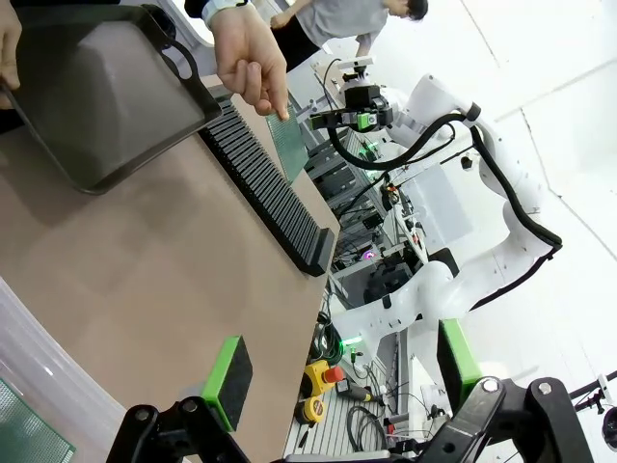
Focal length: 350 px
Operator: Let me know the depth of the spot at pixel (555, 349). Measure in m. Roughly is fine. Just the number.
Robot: 2.12
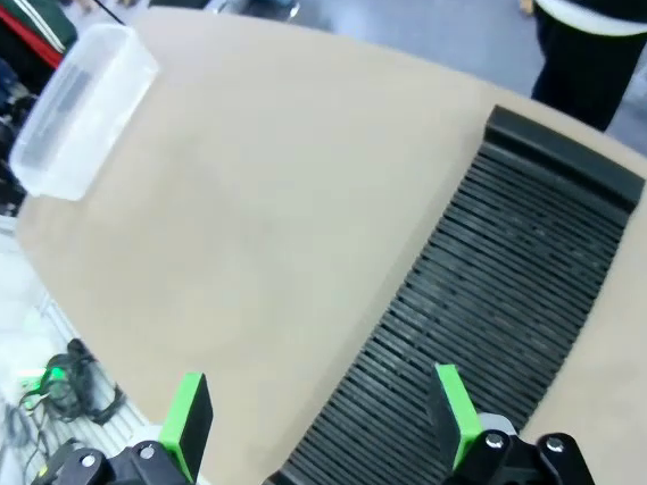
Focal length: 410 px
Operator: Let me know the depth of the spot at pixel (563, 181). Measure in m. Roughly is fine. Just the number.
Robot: 0.37
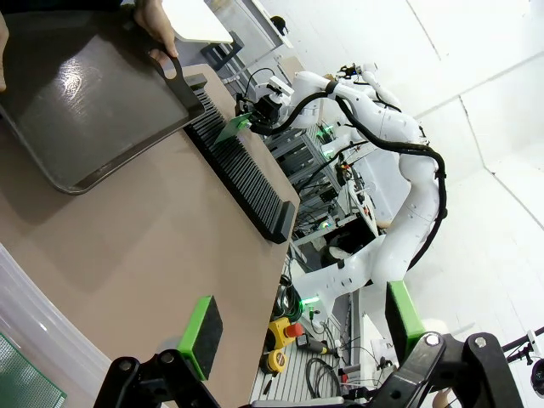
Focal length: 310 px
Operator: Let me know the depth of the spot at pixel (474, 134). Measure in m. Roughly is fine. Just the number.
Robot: 3.65
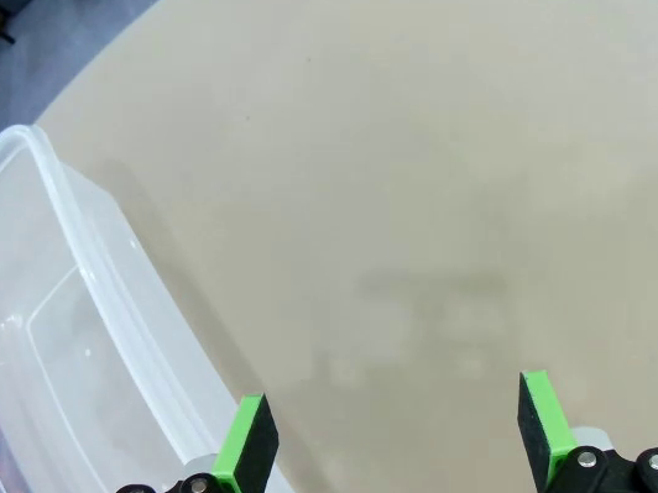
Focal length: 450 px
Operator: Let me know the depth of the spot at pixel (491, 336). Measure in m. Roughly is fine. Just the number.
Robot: 0.24
